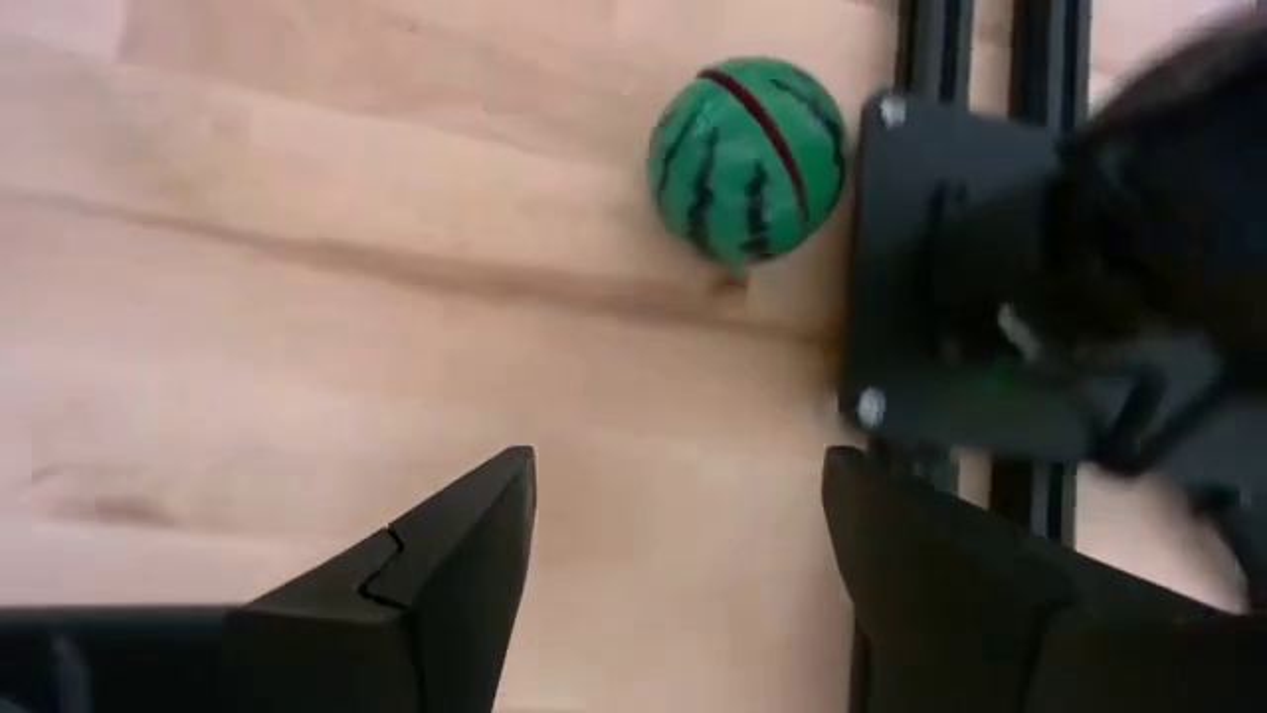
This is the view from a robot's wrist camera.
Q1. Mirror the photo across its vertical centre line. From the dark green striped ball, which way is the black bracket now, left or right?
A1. Left.

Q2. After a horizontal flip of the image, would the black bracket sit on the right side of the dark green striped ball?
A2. No.

